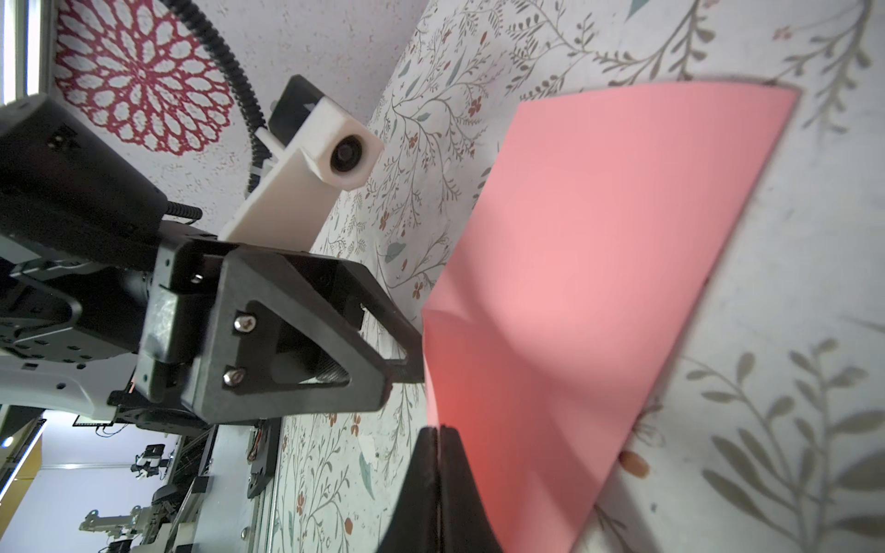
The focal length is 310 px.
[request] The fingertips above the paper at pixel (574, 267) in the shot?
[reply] No.
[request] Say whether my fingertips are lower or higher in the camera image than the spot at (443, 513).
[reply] The fingertips are higher in the camera image.
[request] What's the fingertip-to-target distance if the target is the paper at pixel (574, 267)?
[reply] I estimate 3.0 inches.
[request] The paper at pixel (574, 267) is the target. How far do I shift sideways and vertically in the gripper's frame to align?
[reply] It's 2.0 inches to the right and 1.4 inches up in the gripper's frame.
